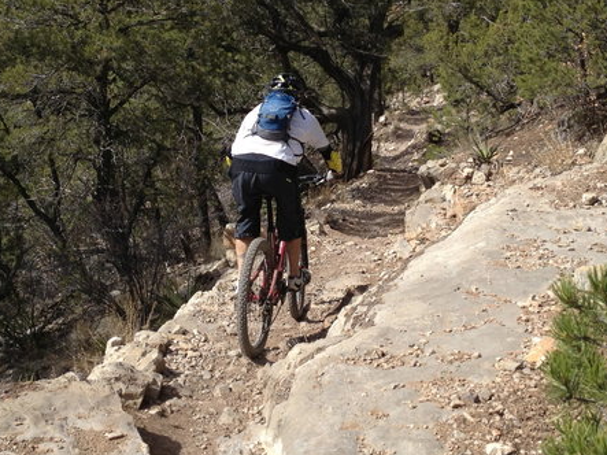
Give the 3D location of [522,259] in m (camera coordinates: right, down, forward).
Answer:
(1.61, 0.23, 5.81)

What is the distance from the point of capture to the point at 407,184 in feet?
50.6

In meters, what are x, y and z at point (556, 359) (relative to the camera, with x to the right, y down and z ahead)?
(0.66, 0.34, 2.07)

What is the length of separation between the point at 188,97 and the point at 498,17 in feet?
16.6

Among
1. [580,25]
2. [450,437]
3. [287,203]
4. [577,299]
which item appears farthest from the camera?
[580,25]

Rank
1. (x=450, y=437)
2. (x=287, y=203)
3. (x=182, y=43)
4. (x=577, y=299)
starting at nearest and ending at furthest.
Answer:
(x=577, y=299), (x=450, y=437), (x=287, y=203), (x=182, y=43)

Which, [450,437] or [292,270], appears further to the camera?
[292,270]

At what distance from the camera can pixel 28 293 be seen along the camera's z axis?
14.4 meters

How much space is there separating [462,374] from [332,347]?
1062 millimetres

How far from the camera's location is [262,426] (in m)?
4.76

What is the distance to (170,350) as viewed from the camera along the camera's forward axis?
6.42m

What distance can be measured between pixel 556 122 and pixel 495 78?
2061 millimetres

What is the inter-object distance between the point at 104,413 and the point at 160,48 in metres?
7.74

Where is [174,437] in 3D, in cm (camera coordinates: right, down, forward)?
(-81, 133, 512)

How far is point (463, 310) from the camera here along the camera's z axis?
5165 millimetres

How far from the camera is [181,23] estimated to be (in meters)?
12.3

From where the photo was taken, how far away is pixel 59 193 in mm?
12953

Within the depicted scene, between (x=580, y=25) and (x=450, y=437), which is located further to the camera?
(x=580, y=25)

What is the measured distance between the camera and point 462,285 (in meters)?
5.55

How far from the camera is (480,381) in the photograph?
4.23 m

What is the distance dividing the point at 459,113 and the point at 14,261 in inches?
341

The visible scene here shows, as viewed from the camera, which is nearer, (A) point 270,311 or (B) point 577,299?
(B) point 577,299

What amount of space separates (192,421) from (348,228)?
5113 mm
